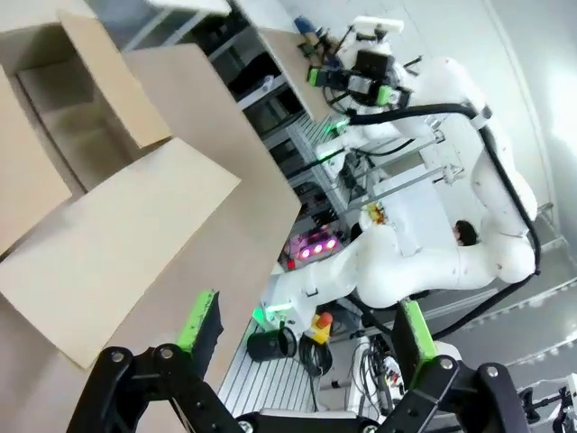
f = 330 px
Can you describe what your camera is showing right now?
An open cardboard box sits on a tan tabletop, with a white robot arm carrying a black and green gripper beyond it and your own green-tipped gripper fingers at the bottom of the view.
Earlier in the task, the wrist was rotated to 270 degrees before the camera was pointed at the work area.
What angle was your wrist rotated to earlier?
Your wrist was rotated to 270 degrees.
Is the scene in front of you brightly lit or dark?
Bright
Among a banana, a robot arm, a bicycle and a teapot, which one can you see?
Arm
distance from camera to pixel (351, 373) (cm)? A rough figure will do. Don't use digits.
Ninety-six centimetres.
